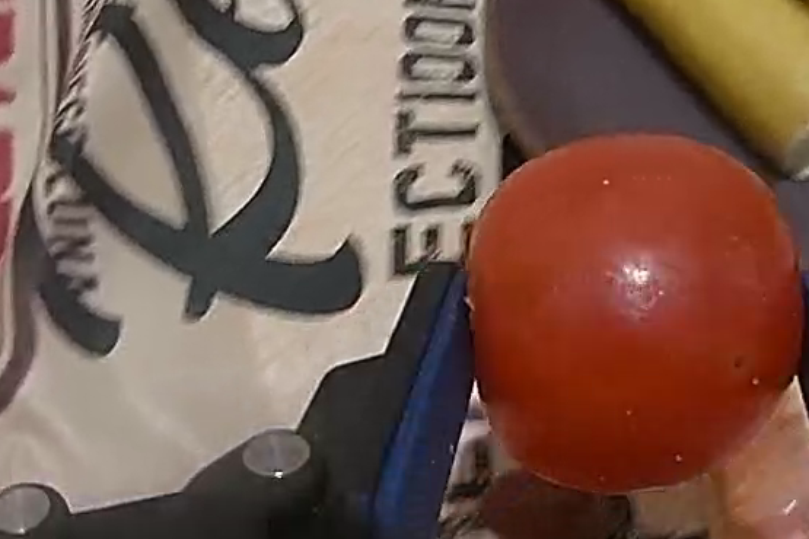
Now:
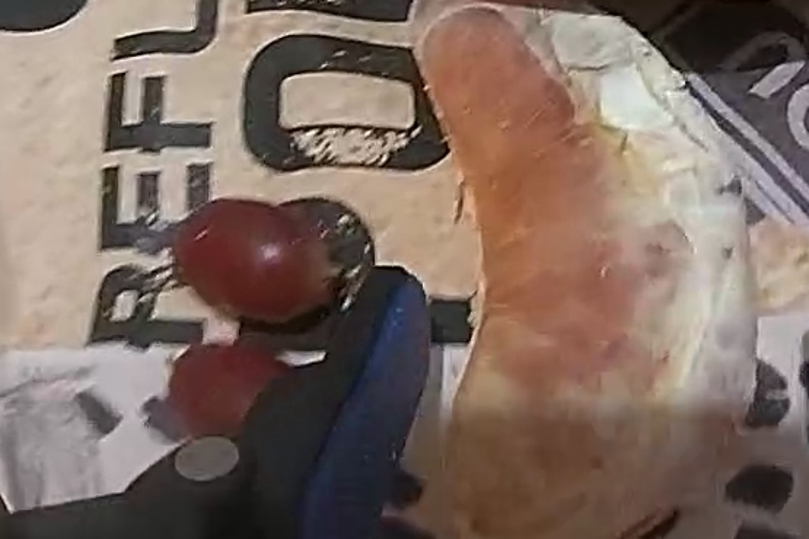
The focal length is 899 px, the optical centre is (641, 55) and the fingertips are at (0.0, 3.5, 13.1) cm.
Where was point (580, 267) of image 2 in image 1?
[794, 511]
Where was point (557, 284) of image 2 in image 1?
[779, 523]
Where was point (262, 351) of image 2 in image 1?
out of view
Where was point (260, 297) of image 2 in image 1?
out of view
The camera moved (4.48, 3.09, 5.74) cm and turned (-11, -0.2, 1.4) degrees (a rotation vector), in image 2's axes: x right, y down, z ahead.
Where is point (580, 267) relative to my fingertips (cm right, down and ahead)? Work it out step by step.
Match in image 1: (794, 511)
Lens distortion: too large to triangulate
Depth: about 13.2 cm
Right of the camera = (x - centre x) * depth / focal length = (580 - 641) * 13.2 / 899 = -0.9 cm
Down from the camera = (y - centre y) * depth / focal length = (267 - 55) * 13.2 / 899 = 3.1 cm
From the fingertips = (right, down, depth) - fingertips = (-0.9, 3.1, 13.2) - (0.0, 3.5, 13.1) = (-0.9, -0.4, 0.1) cm
Between the fingers? yes
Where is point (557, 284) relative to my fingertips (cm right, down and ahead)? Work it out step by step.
Match in image 1: (779, 523)
Lens distortion: too large to triangulate
Depth: about 13.1 cm
Right of the camera = (x - centre x) * depth / focal length = (557 - 641) * 13.1 / 899 = -1.2 cm
Down from the camera = (y - centre y) * depth / focal length = (284 - 55) * 13.1 / 899 = 3.3 cm
From the fingertips = (right, down, depth) - fingertips = (-1.2, 3.3, 13.1) - (0.0, 3.5, 13.1) = (-1.2, -0.2, 0.0) cm
Between the fingers? yes
